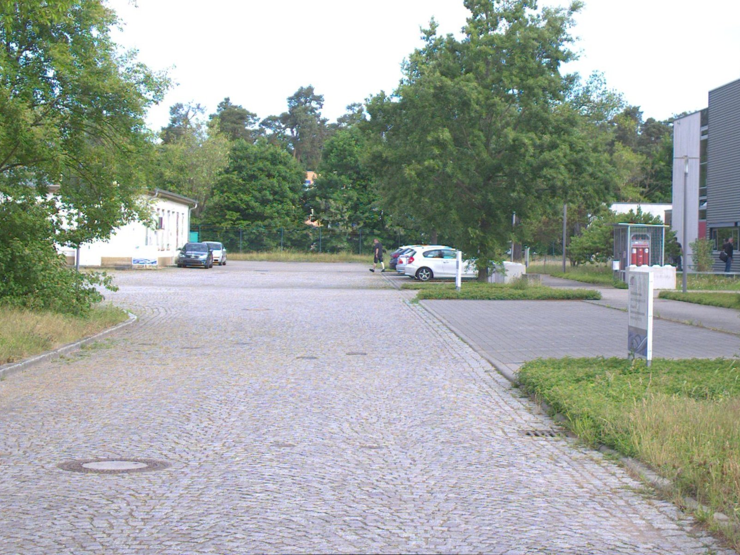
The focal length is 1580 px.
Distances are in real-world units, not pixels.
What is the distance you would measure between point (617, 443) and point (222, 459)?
3.22 metres

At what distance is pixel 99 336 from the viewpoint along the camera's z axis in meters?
24.9

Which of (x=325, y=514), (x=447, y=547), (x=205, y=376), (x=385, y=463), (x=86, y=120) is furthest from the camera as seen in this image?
(x=86, y=120)

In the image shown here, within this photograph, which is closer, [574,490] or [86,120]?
[574,490]

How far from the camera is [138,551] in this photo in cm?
805

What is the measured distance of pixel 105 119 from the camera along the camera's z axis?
27.1 meters

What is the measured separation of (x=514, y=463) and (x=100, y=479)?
3074 millimetres

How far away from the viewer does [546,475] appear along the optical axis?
36.8ft

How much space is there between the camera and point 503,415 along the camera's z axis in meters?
15.5

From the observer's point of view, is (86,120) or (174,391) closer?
(174,391)

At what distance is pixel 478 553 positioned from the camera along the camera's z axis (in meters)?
8.11

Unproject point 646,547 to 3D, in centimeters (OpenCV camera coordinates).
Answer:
(147, 143, 843)

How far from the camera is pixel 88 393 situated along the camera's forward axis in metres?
16.7

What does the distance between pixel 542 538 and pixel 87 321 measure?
1838 cm

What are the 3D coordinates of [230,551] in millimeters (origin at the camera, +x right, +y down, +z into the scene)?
(-712, 1389, 8078)

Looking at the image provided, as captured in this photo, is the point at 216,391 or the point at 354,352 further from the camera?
the point at 354,352

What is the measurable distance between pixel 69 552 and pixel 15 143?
1773 centimetres

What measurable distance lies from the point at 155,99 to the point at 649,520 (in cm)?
1759

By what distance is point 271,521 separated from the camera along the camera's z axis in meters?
8.99

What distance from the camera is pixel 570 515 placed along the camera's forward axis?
30.9ft

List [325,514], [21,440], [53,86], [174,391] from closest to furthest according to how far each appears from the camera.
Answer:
[325,514], [21,440], [174,391], [53,86]

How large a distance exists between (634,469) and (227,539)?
417 centimetres

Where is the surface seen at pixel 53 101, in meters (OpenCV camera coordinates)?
(-5.12, -2.82, 25.61)
